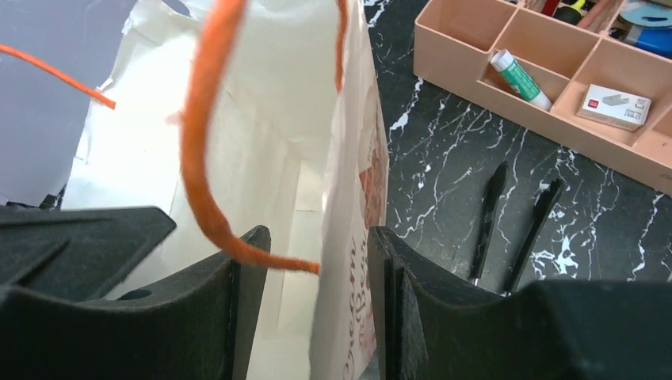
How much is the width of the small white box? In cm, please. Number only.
3.4
